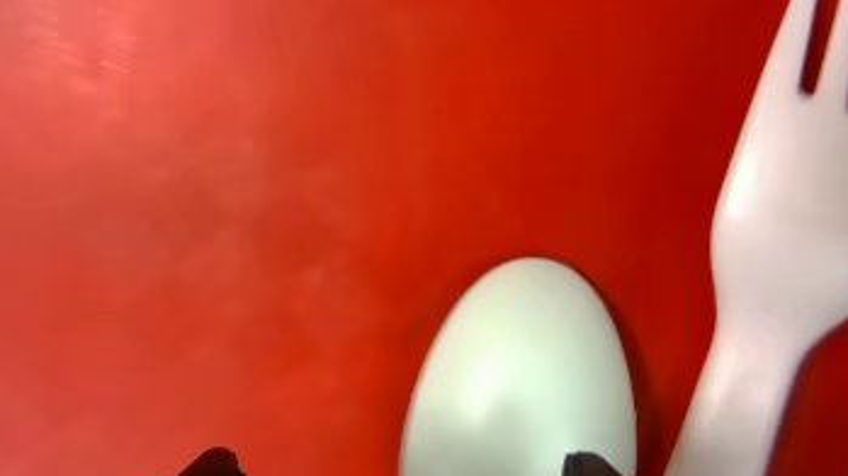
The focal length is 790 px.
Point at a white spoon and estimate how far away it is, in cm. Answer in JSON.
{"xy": [523, 399], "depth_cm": 11.2}
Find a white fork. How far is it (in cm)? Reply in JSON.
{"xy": [832, 176], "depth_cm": 10.6}
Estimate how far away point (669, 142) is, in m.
0.115
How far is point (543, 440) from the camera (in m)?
0.112
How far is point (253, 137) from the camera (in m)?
0.123
